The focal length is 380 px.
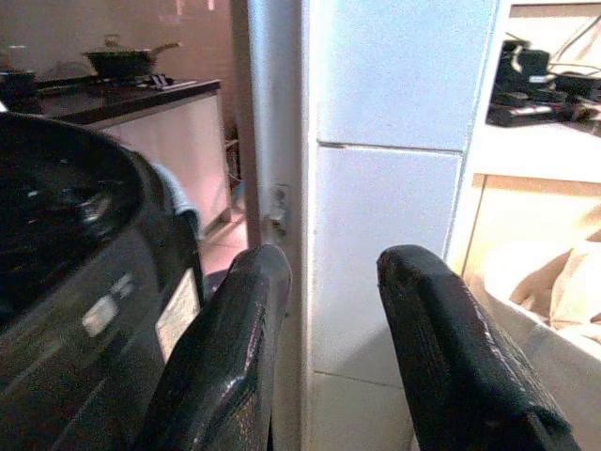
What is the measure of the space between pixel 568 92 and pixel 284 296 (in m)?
1.014

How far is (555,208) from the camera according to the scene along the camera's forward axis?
575mm

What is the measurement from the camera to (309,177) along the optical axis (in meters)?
0.368

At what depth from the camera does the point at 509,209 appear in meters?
0.592

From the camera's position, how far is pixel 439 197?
35.5 cm

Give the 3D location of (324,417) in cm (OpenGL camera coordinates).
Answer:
(3.1, -28.5, -56.3)

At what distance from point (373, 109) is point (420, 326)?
0.285 meters

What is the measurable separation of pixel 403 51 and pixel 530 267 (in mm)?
338

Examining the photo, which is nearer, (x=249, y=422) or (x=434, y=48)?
(x=249, y=422)

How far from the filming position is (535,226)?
596 mm

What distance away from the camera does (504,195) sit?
584 millimetres

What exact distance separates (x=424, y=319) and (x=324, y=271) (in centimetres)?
35.4

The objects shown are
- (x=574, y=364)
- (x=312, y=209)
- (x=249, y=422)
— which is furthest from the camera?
(x=312, y=209)

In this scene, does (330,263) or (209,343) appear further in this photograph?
(330,263)

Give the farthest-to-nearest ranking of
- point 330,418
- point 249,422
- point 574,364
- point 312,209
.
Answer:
point 330,418 > point 312,209 > point 574,364 > point 249,422

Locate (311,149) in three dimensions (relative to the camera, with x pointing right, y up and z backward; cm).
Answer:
(0.7, 7.0, -35.5)

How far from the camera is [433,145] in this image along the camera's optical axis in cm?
33.3

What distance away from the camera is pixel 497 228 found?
0.612 m

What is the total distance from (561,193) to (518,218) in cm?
6.7

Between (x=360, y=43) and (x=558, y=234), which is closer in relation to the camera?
(x=360, y=43)

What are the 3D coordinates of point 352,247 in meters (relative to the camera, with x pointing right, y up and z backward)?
(0.052, -0.023, -0.402)

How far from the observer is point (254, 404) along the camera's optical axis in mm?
61

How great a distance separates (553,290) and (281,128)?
0.392 metres
